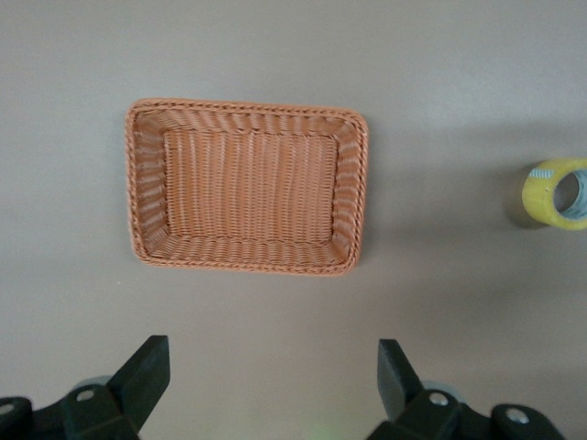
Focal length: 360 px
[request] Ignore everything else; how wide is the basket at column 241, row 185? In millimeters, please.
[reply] Approx. 244 mm.
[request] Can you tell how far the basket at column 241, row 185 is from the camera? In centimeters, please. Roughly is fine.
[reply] Approx. 57 cm.
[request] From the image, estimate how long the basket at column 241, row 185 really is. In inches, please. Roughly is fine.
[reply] Approx. 14 in.
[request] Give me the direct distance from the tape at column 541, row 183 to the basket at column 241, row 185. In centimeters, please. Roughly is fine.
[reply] Approx. 47 cm.
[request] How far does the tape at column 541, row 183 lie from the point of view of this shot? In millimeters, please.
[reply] Approx. 543 mm.
